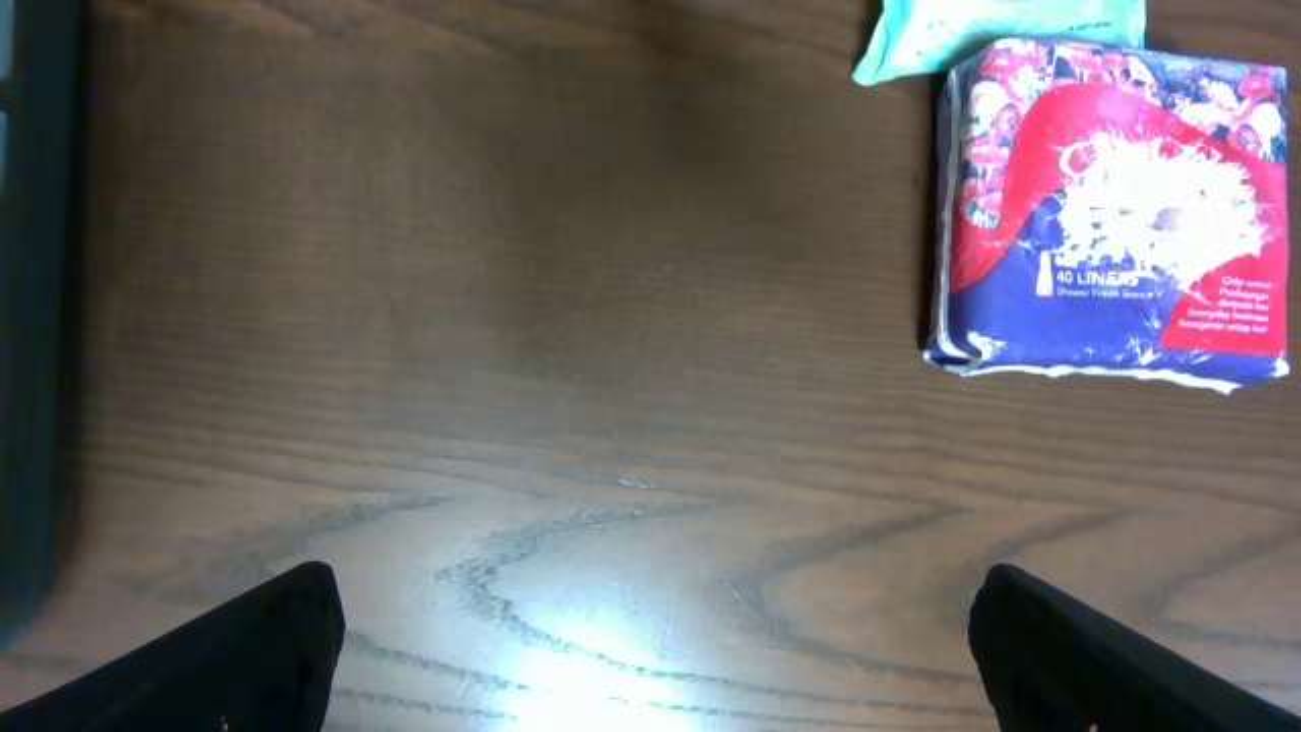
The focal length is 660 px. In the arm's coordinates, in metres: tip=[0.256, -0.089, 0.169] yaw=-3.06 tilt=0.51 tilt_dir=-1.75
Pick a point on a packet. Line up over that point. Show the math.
Packet: pixel (1112, 253)
Spot straight below the gripper: (591, 464)
Gap right in the image ≈ 0.184 m
Gap up in the image ≈ 0.081 m
Image right, in the arm's axes = (cos(yaw), sin(yaw)) = (cos(-3.06), sin(-3.06)) = (-0.997, -0.082)
Image up, in the arm's axes = (-sin(yaw), cos(yaw)) = (0.082, -0.997)
Move = gap right · image right + gap up · image up = 0.184 · (-0.997, -0.082) + 0.081 · (0.082, -0.997) = (-0.177, -0.096) m
Goal = tip + move = (0.256, -0.089) + (-0.177, -0.096) = (0.079, -0.185) m
Length of the move = √((-0.177)² + (-0.096)²) = 0.201 m
Lined up before moving (within 0.02 m)? 0.201 ≥ 0.02, so no
